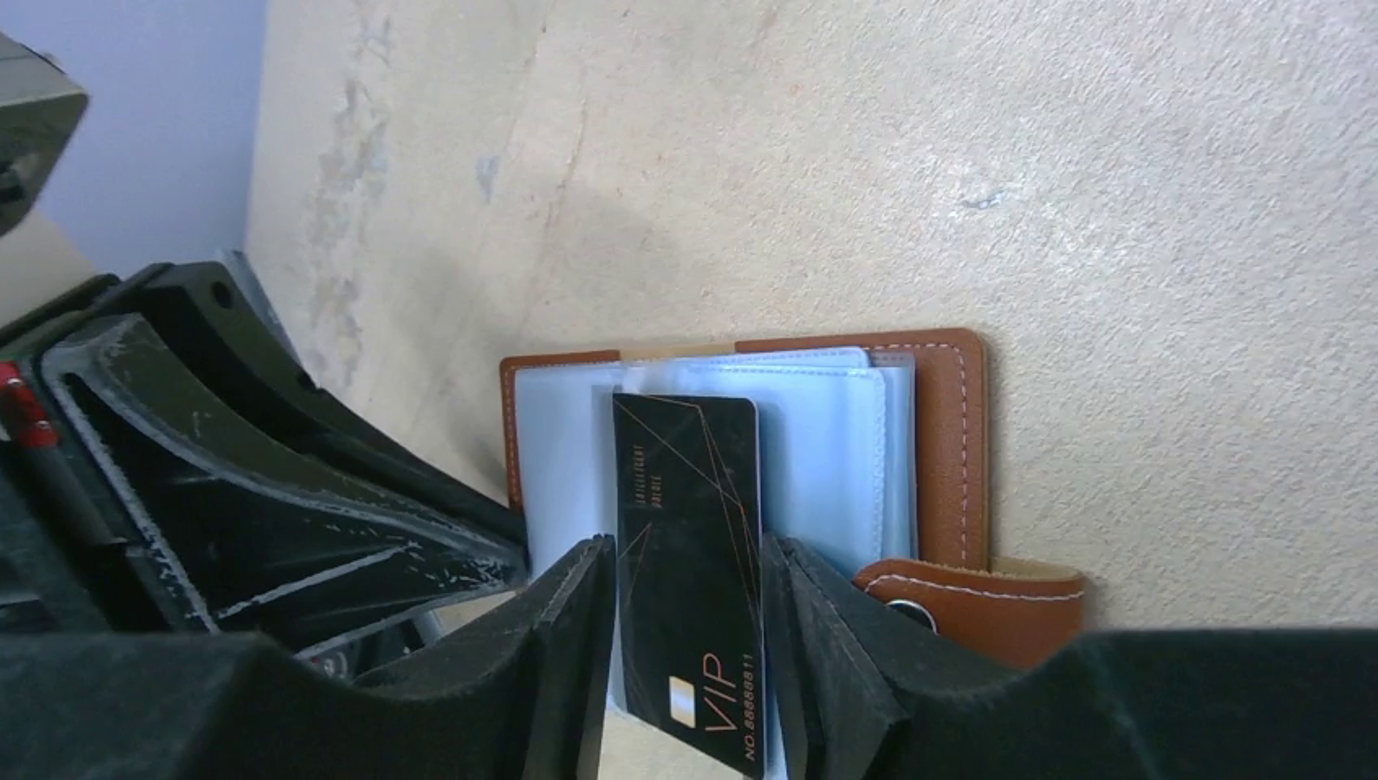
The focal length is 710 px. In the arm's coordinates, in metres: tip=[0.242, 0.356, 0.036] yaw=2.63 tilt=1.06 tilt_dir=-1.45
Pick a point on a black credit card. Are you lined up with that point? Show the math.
Black credit card: pixel (686, 437)
Where the gripper would land if lowered vertically: (725, 518)
Error right in the image ≈ -0.012 m
Error up in the image ≈ 0.016 m
Image right, in the arm's axes = (cos(yaw), sin(yaw)) = (cos(2.63), sin(2.63)) = (-0.872, 0.490)
Image up, in the arm's axes = (-sin(yaw), cos(yaw)) = (-0.490, -0.872)
Move = error right × image right + error up × image up = -0.012 × (-0.872, 0.490) + 0.016 × (-0.490, -0.872) = (0.003, -0.020) m
Goal = tip + move = (0.242, 0.356) + (0.003, -0.020) = (0.245, 0.336) m
Distance to move = √(0.003² + (-0.020)²) = 0.02022 m
Lined up (within 0.02 m)? 0.02022 ≥ 0.02, so no
